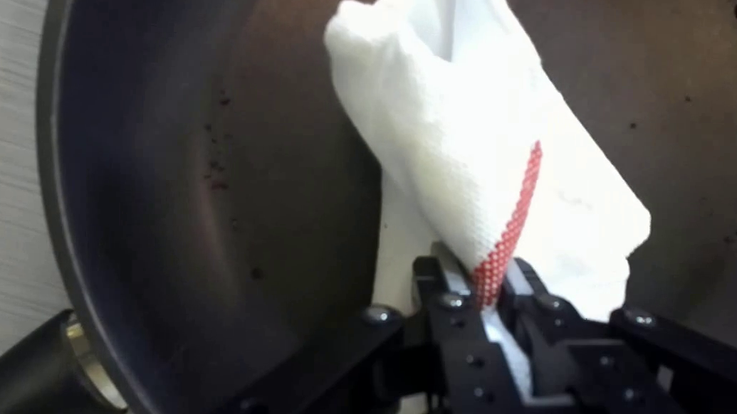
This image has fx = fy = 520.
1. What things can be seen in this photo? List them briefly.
Pan, cloth, black gripper, light surface
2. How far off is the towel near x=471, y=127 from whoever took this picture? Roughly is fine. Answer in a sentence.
The towel near x=471, y=127 sits about 14 centimetres away.
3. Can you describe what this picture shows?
A black robotic gripper holds a white cloth with a red stripe inside a dark pan that has small specks on its surface.
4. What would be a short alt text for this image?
Gripper holding a cloth in a pan
